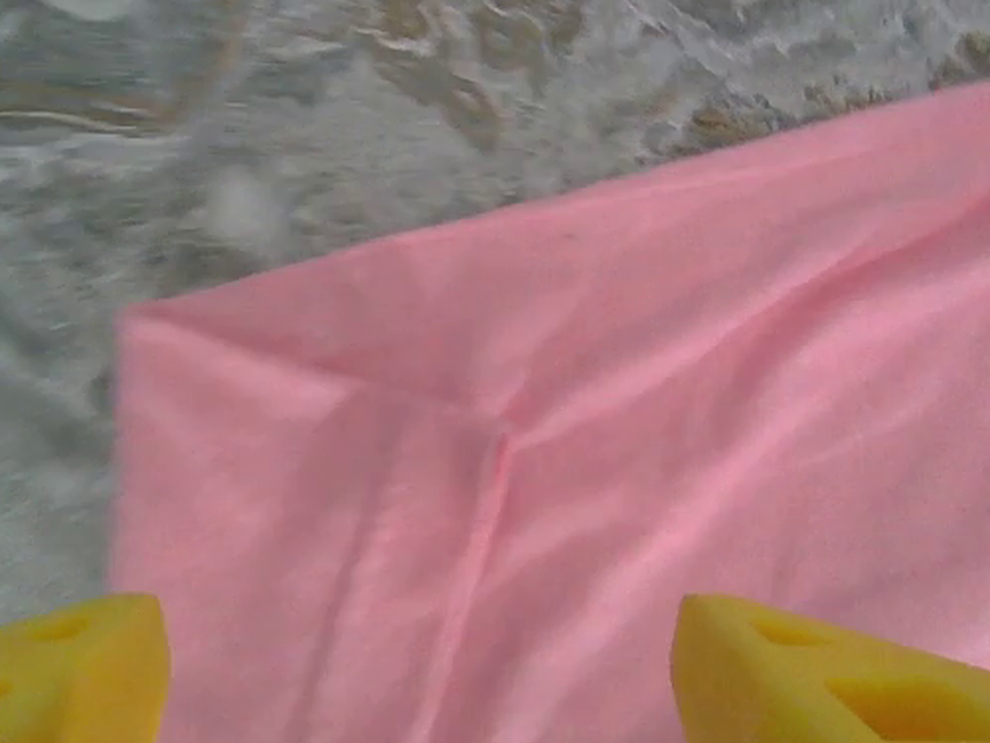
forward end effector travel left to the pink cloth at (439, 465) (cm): 7.1
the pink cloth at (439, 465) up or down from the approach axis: down
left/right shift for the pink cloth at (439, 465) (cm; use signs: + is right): 0.5
